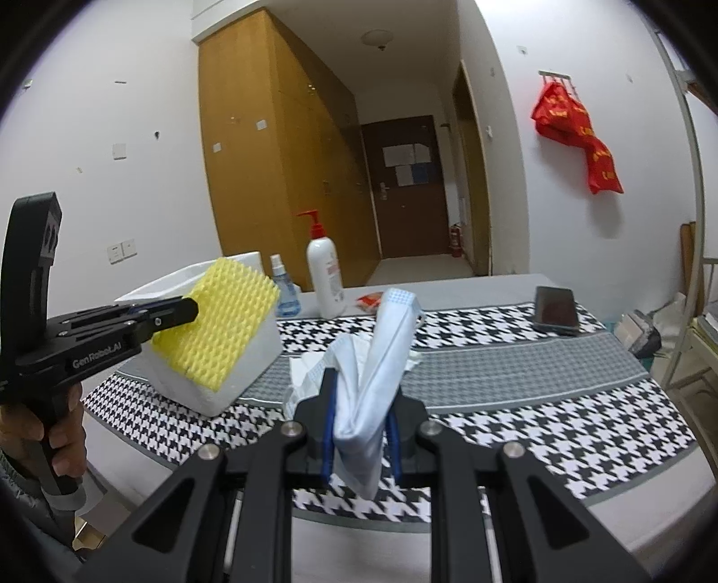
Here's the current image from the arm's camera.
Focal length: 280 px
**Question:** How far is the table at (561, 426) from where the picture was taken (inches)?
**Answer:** Roughly 7.4 in.

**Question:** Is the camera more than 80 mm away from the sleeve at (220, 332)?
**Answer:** Yes

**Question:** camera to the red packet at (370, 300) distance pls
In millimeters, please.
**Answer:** The depth is 505 mm.

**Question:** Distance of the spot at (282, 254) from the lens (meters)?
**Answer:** 1.628 m or so.

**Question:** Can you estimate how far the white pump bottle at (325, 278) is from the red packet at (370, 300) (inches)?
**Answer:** Roughly 3.6 in in a straight line.

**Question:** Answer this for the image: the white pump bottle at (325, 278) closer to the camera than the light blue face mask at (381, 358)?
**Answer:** No

